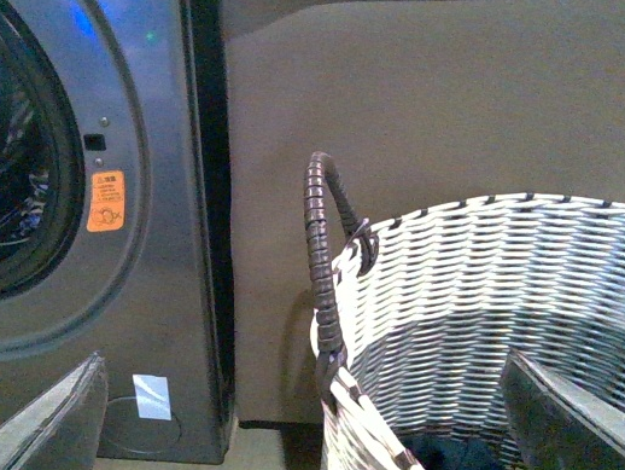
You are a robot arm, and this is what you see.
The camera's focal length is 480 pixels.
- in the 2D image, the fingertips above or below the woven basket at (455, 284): Below.
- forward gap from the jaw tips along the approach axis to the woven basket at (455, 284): 12.4 inches.
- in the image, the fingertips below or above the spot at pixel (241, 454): Above.
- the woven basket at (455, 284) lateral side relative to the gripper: Right.
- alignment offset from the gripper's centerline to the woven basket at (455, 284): Right by 7.4 inches, then down by 7.4 inches.
